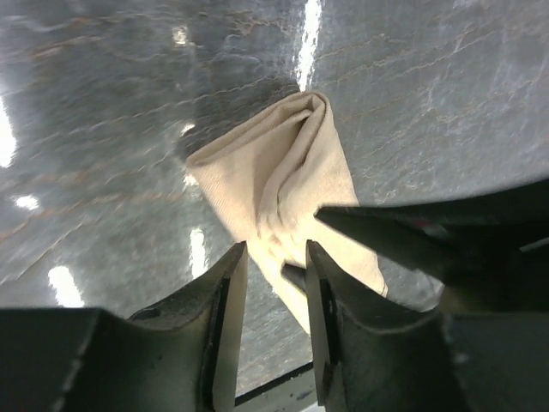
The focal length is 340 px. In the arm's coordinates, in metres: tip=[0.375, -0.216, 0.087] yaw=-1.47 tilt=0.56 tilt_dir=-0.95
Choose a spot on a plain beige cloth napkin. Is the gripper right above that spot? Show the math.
Plain beige cloth napkin: at (268, 173)
Going straight down, the gripper lands at: (230, 192)
Gap right in the picture ≈ 0.023 m
Gap up in the picture ≈ 0.007 m
Picture right, in the arm's axes = (cos(yaw), sin(yaw)) = (cos(-1.47), sin(-1.47)) = (0.101, -0.995)
Picture up, in the arm's axes = (-sin(yaw), cos(yaw)) = (0.995, 0.101)
Move = gap right · picture right + gap up · picture up = 0.023 · (0.101, -0.995) + 0.007 · (0.995, 0.101) = (0.009, -0.022) m
Goal = tip + move = (0.375, -0.216) + (0.009, -0.022) = (0.384, -0.238) m
Distance to move = √(0.009² + (-0.022)²) = 0.024 m
Lined up (within 0.02 m)? 0.024 ≥ 0.02, so no
